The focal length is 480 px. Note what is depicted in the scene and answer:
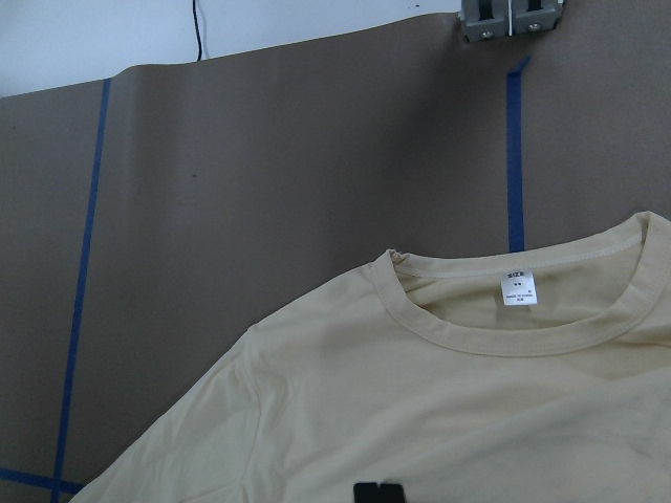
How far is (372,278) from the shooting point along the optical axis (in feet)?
1.202

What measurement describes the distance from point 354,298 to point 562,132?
191 millimetres

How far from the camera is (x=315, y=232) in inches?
15.55

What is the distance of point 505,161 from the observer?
35.2 centimetres

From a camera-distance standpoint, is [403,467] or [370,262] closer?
[403,467]

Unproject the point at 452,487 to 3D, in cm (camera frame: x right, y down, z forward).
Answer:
(7.6, 15.6, 31.8)

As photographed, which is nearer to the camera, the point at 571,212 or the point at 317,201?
the point at 571,212

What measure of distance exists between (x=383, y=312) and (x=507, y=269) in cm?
9.4

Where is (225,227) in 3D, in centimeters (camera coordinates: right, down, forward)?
(-9.7, -1.9, 42.5)

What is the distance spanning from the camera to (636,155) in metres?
0.323

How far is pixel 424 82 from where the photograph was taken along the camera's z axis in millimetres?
385

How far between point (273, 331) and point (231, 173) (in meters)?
0.148

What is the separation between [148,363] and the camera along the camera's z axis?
428 mm

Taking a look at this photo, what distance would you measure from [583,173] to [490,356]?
141 mm

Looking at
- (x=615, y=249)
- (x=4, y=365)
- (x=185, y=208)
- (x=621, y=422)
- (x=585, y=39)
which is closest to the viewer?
(x=621, y=422)

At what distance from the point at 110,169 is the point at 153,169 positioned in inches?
2.11

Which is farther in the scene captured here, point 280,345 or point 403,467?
point 280,345

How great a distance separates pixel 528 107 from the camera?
0.353 metres

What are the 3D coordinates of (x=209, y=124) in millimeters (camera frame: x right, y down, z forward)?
(-119, -117, 451)

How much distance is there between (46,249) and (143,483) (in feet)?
0.834

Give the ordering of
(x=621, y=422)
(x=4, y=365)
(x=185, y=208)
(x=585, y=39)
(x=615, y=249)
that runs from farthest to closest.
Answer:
(x=4, y=365) → (x=185, y=208) → (x=585, y=39) → (x=615, y=249) → (x=621, y=422)

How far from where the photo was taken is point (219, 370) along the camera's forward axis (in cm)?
39.4

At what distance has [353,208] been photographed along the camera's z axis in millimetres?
387
